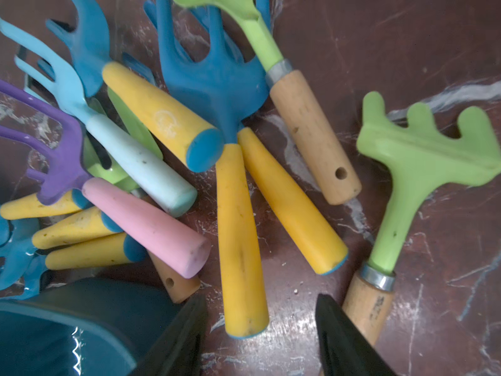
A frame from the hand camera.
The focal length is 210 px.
Does a tool sliding straight from the wooden handle @ (318, 144) to the pink handle @ (166, 237) move toward the image's right edge?
No
Should the camera pan left to bring the pink handle @ (166, 237) to the centre of the shot?
Yes
